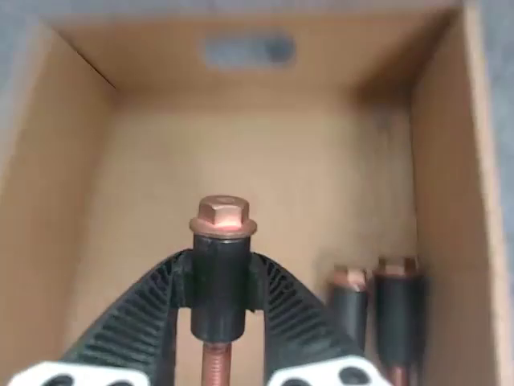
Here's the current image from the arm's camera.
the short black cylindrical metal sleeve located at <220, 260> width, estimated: 17 mm
